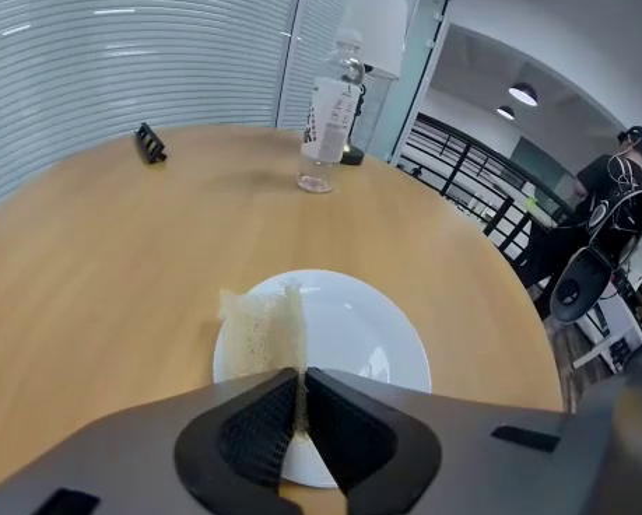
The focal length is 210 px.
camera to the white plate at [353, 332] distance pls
163 mm

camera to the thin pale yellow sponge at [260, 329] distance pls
128 mm

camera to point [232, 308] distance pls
132 mm

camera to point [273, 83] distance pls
707 mm

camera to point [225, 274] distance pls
174 mm

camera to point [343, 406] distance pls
75 mm

